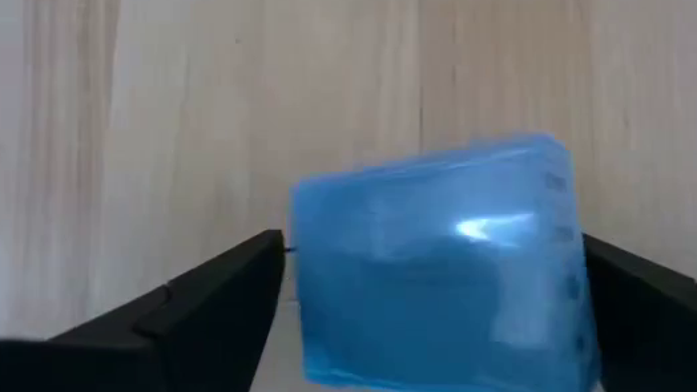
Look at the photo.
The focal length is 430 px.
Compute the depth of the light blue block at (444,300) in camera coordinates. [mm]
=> 77 mm.
